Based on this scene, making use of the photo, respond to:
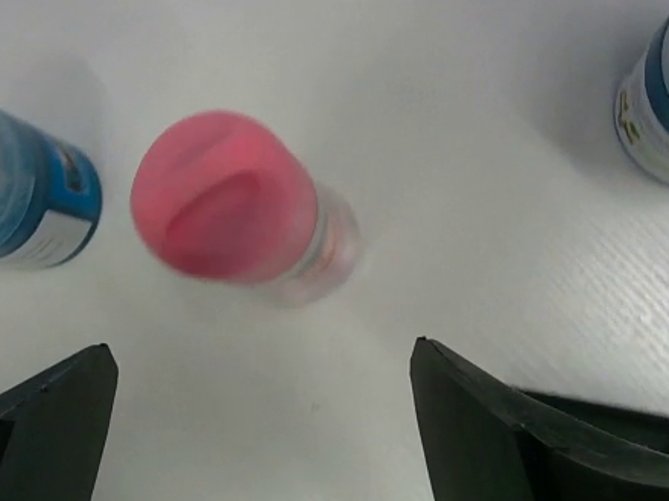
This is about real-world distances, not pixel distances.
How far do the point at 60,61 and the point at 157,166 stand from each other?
198 millimetres

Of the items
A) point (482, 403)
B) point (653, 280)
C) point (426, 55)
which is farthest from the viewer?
point (426, 55)

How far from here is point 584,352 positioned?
0.789 feet

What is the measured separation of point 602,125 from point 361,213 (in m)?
0.10

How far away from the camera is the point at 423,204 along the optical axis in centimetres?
25.8

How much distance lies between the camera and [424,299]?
0.25 meters

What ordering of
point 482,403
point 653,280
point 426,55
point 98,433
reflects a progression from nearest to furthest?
point 482,403 → point 98,433 → point 653,280 → point 426,55

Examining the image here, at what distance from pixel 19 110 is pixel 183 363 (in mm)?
158

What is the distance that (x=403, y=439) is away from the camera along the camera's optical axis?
24.6 centimetres

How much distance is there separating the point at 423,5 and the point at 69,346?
225 mm

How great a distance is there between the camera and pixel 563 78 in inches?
10.09

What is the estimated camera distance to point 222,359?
263 mm

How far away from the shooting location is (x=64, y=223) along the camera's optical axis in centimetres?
25.8

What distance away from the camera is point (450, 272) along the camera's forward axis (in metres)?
0.25

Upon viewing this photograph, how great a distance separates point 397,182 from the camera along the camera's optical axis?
0.857 feet

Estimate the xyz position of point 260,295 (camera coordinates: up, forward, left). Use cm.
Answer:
(-2.0, 26.4, 3.3)

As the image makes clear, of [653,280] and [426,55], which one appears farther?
[426,55]

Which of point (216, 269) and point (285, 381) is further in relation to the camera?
point (285, 381)

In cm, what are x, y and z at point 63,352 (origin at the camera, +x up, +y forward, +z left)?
(-4.9, 27.6, 13.0)

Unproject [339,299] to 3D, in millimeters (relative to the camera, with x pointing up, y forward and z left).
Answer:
(-21, 258, -2)

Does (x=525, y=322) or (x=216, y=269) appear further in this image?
(x=525, y=322)

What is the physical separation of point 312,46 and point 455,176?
0.09 meters

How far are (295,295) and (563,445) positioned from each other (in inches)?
7.26
